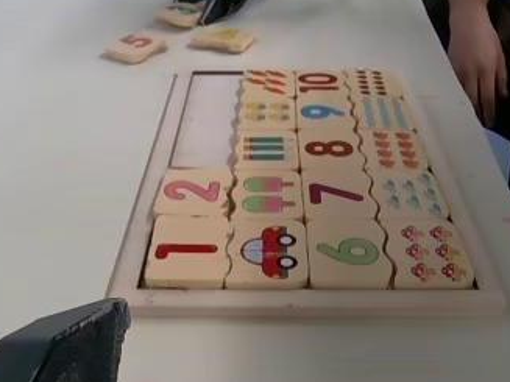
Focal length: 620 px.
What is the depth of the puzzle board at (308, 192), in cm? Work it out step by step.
Real size ≈ 13.5 cm
Endpoints: (139, 192), (459, 192)
Size in pixels = 459 - 139 = 320 px
Depth = focal length × real size / size in pixels = 620 × 13.5 / 320 = 26.2 cm
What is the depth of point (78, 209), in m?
0.248
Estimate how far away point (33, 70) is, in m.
0.358
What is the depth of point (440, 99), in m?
0.339
